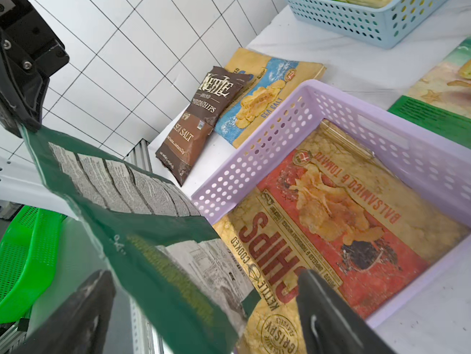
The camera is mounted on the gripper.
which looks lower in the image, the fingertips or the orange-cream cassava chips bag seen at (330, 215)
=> The fingertips are lower in the image.
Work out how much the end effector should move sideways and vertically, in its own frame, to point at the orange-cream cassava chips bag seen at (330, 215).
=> Move 17.1 cm right and 14.1 cm down.
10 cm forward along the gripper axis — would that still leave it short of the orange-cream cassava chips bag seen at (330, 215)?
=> Yep
